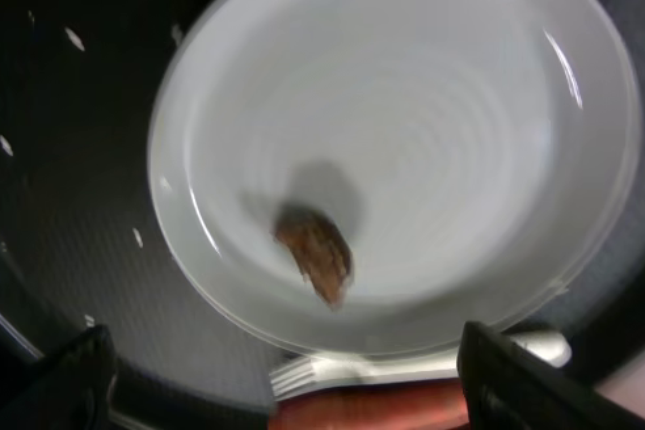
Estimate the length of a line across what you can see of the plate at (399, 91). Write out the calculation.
Physical size ≈ 21.4 cm
Edge pixels: (148, 156), (637, 156)
Size in pixels = 637 - 148 = 489 px
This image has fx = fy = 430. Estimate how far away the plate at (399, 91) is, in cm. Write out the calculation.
Depth = focal length × physical size / size in pixels = 430 × 21.4 / 489 = 18.8 cm
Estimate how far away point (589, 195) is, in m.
0.193
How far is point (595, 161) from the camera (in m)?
0.185
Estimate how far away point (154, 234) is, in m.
0.207
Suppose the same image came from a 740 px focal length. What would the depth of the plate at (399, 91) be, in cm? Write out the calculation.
Depth = focal length × physical size / size in pixels = 740 × 21.4 / 489 = 32.4 cm
